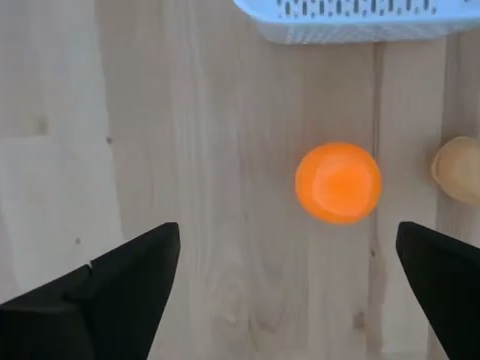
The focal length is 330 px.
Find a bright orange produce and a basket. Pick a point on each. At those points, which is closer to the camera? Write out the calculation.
Bright orange produce: pixel (338, 178), depth ≈ 18.9 cm
Basket: pixel (294, 21), depth ≈ 13.8 cm
Depths: 13.8 < 18.9
Answer: basket
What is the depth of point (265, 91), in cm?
22.0
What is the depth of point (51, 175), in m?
0.237
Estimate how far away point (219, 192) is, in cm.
23.5
